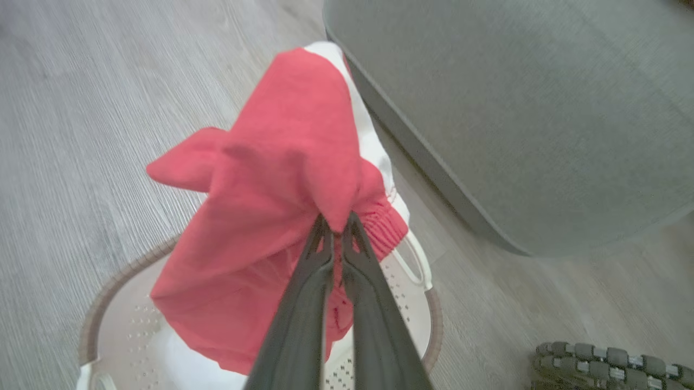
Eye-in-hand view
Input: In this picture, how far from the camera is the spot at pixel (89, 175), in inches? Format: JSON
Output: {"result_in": 15.9}
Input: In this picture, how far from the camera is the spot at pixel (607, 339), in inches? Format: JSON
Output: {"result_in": 18.9}
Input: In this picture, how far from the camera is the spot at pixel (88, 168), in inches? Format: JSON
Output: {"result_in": 16.1}
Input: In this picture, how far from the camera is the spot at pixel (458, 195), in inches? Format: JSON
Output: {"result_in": 16.2}
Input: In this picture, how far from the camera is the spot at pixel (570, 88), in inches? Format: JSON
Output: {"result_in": 9.9}
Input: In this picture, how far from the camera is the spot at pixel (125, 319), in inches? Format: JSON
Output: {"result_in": 9.1}
